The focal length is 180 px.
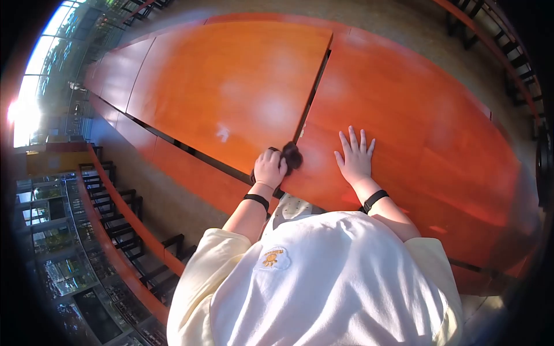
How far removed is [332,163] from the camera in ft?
1.70

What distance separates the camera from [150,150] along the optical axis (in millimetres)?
1359

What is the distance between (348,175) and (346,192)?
73 millimetres

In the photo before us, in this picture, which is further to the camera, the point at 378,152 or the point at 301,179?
the point at 301,179

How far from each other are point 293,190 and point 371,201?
244mm

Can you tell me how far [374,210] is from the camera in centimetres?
38.2

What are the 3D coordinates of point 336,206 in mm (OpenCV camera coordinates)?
(180, 124, 529)

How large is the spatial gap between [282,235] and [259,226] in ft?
0.55

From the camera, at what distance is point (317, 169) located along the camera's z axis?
0.53 metres

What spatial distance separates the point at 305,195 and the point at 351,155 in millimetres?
191

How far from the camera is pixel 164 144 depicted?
1.21 metres

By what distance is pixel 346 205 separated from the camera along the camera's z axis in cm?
52.1

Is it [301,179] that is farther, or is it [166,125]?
[166,125]

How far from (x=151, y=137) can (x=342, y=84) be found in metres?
1.56

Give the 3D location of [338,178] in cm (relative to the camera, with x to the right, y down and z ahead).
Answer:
(17.9, 3.2, 51.9)

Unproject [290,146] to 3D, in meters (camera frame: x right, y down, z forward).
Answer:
(0.033, -0.061, 0.526)

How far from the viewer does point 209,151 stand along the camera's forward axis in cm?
63.1

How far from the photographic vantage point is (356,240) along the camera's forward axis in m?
0.23

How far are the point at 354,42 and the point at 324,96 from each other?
31.3cm

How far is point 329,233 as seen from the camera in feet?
0.83
